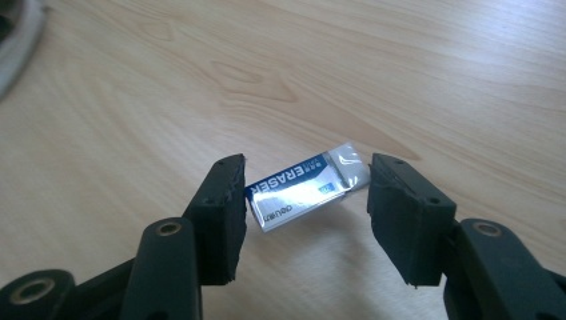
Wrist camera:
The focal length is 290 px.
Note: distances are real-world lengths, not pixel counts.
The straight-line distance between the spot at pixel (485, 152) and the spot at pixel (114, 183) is 18.8 cm.
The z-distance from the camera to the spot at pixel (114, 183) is 14.8 cm.
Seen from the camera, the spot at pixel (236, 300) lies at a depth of 12.0 cm.
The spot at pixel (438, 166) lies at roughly 14.2 cm from the camera.
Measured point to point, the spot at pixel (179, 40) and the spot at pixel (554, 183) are 22.3 cm apart.
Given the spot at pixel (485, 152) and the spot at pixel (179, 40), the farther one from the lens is the spot at pixel (179, 40).
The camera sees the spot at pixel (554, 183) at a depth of 13.5 cm.
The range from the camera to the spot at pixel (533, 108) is 15.3 cm.
